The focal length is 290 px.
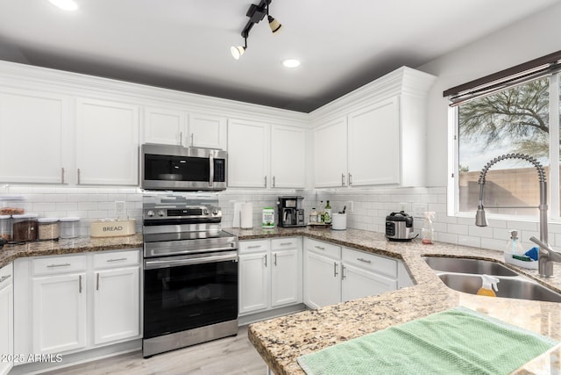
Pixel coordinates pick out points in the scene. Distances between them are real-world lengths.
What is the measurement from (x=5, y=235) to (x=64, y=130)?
953 millimetres

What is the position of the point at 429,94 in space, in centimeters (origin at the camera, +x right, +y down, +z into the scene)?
(130, -81, 255)

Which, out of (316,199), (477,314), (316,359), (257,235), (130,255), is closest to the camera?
(316,359)

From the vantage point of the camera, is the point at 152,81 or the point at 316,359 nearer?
the point at 316,359

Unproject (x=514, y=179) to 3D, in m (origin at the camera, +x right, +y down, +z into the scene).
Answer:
(1.66, -0.06, 2.06)

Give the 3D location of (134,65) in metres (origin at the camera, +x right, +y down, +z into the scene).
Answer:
(-1.32, -1.10, 2.63)

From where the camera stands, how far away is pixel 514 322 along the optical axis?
890 millimetres

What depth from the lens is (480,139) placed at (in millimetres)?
2277

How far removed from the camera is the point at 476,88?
2.17 meters

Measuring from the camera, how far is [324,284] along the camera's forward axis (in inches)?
109

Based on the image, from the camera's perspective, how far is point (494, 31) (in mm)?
2074

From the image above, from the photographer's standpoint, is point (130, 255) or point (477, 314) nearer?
point (477, 314)

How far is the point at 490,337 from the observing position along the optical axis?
78cm

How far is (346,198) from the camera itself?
11.5 ft

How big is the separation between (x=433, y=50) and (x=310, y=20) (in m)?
1.12

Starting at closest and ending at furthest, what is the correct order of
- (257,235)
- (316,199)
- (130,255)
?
1. (130,255)
2. (257,235)
3. (316,199)

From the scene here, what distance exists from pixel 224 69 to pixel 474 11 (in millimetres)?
1970

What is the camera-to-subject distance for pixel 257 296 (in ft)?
9.38

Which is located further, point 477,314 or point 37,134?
point 37,134

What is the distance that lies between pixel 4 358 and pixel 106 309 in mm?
597

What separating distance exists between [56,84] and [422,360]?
3.05 metres

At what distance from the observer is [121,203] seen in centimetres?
287

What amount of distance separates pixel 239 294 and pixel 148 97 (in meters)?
2.05
